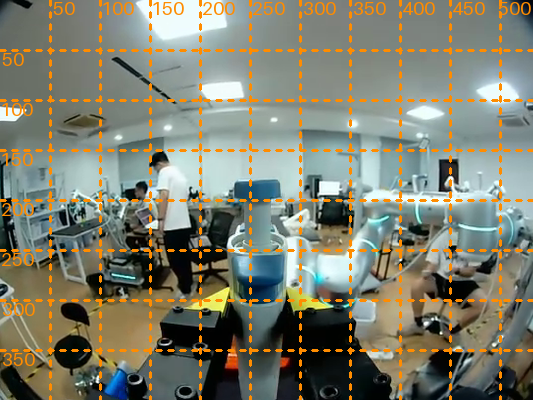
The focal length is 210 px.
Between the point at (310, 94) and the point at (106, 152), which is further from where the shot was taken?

point at (106, 152)

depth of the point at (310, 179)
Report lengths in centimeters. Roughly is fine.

537

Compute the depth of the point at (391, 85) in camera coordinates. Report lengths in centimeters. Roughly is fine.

228

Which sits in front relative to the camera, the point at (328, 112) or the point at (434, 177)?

point at (328, 112)

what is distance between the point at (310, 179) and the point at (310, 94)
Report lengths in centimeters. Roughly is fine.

261

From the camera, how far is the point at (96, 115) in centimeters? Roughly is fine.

257

